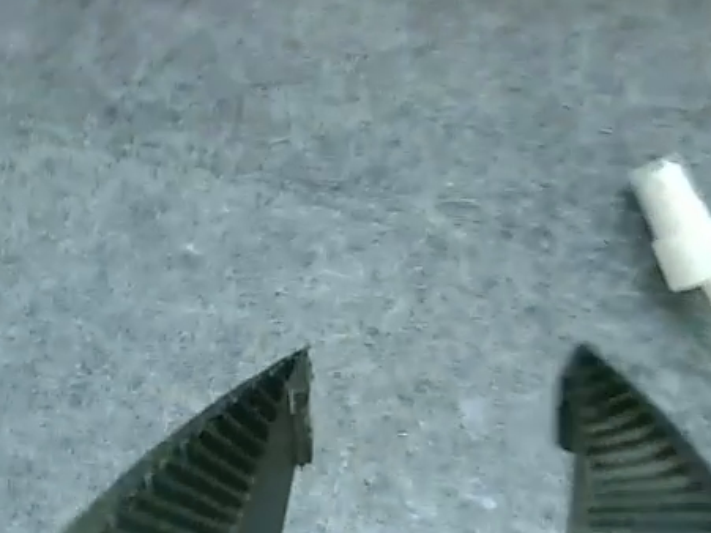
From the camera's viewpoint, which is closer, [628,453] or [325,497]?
[628,453]

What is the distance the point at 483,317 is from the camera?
244mm

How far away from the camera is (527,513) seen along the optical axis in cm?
24.3

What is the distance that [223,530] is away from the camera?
90 mm

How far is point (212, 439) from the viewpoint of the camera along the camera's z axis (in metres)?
0.11

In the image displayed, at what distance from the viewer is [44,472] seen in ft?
0.87

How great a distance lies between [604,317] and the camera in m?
0.24

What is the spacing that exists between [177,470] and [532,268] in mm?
168

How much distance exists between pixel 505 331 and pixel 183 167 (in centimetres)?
12.7

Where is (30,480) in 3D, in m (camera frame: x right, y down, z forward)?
(-0.120, 0.079, 0.265)

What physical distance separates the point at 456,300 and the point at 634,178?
2.72 inches

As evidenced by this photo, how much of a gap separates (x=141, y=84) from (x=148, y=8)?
2.7cm

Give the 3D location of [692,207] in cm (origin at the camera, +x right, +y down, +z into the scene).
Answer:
(10.4, -1.8, 22.1)

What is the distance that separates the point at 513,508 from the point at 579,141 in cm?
12.7

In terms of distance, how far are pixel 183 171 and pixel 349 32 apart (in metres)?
0.08

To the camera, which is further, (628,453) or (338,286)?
(338,286)

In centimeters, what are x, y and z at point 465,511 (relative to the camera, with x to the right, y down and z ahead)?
(3.8, 8.4, 24.7)

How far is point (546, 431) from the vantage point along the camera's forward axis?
0.797 ft

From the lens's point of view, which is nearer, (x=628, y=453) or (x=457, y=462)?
(x=628, y=453)

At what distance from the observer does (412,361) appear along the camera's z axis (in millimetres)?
248

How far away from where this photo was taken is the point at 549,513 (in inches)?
9.56
